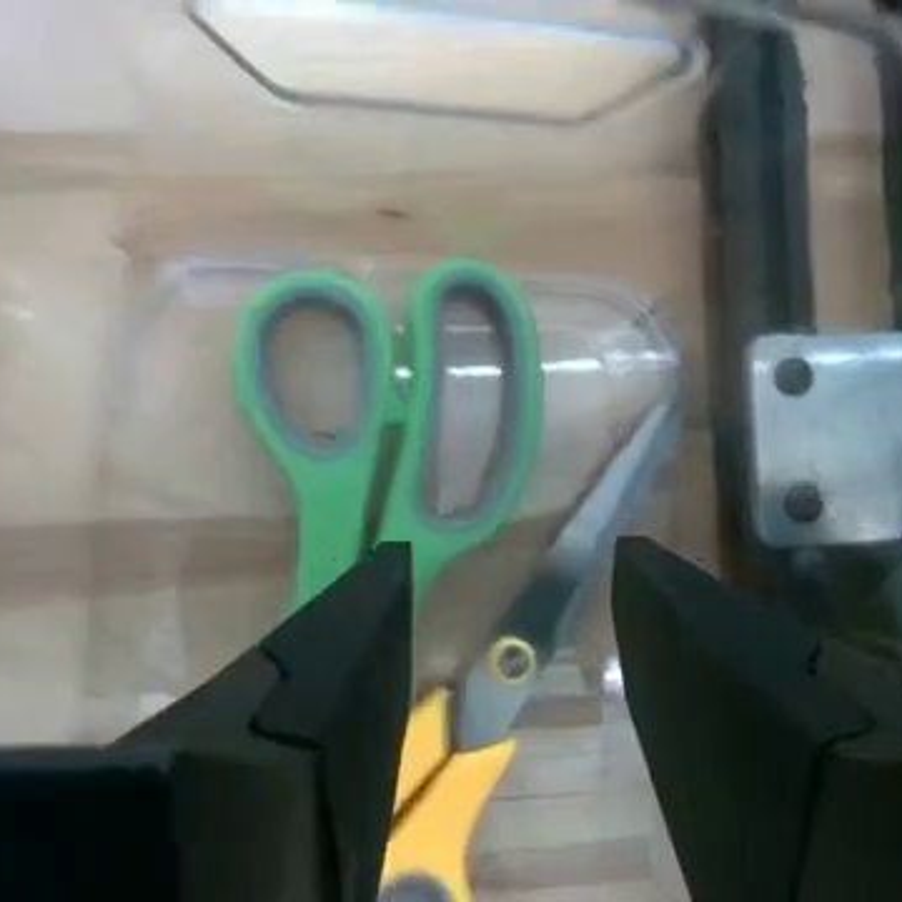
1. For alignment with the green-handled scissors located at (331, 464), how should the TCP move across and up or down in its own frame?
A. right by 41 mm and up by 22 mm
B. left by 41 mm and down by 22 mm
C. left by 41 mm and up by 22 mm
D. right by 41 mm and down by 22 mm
B
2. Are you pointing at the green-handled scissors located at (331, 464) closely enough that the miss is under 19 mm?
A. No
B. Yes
A
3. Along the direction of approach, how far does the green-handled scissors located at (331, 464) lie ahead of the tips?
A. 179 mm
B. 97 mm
B
